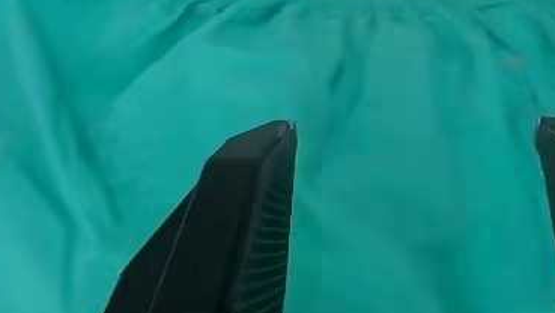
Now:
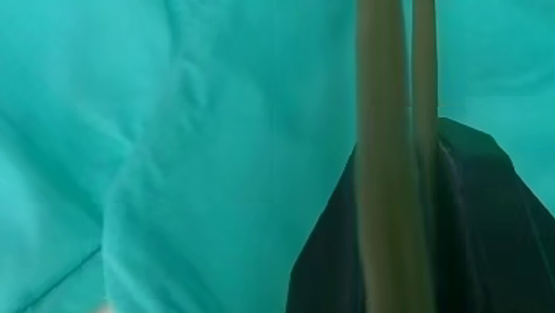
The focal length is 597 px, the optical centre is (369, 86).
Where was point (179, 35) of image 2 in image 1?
[71, 312]
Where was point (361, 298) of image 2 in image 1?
on the gripper
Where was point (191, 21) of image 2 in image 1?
[82, 300]
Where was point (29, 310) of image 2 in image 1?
out of view
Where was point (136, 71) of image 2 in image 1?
out of view
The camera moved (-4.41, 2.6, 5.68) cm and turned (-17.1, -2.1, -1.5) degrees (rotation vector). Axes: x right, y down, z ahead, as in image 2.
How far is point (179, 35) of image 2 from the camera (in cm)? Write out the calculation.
Same point in image 1: (71, 312)
Lens distortion: small
With the camera's turn undone = (71, 312) rotated by (17.1, 2.1, 1.5) degrees = (112, 115)
Parallax in y = 115 - 35 = 80 px
Pixels from centre = 115 - 86 = 29 px
Depth = (focal length × move down - pixels from centre × move ahead) / parallax = (597 × 2.6 - 29 × 5.68) / 80 = (1552.2 - 164.72) / 80 = 1387.48 / 80 = 17.3 cm
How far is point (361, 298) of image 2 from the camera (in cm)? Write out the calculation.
Same point in image 1: it moves with the camera, so can't triangulate
Depth by eye ≈ 6.3 cm
